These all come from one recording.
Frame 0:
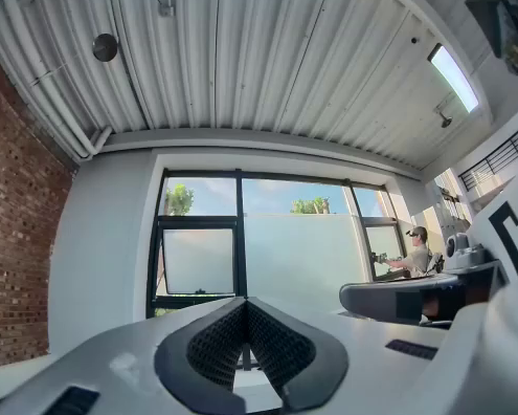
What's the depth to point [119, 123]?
About 1.29 m
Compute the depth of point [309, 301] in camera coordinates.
About 1.55 m
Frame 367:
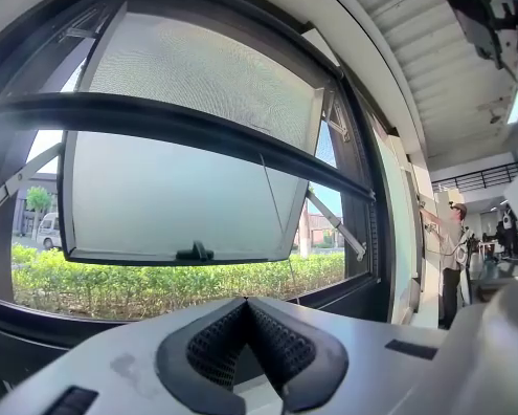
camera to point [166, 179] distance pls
About 0.39 m
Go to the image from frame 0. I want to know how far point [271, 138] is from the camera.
About 1.78 m
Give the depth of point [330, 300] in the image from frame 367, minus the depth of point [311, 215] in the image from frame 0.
-1.77 m
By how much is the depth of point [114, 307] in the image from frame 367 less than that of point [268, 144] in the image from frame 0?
1.06 m
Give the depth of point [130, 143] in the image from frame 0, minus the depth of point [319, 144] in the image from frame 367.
0.76 m
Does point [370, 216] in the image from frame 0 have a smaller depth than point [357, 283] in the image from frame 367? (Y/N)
N
